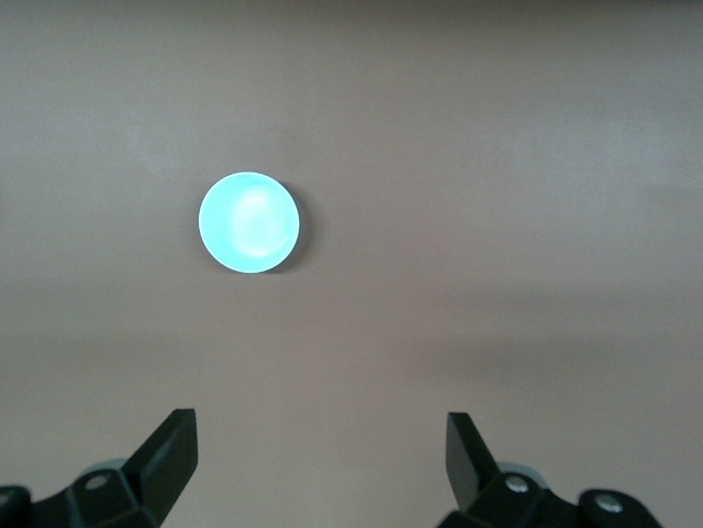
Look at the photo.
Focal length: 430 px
Operator: Would you mind estimating how wide the blue bowl located at (249,220) is?
Robot: 4.9 inches.
